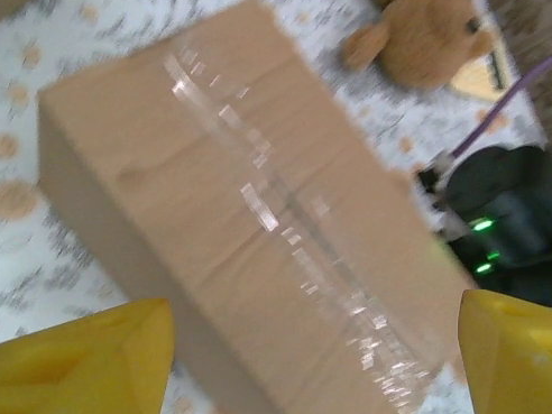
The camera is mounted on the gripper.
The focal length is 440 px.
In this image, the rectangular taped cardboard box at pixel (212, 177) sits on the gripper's left.
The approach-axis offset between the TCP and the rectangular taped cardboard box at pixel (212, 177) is eleven centimetres.
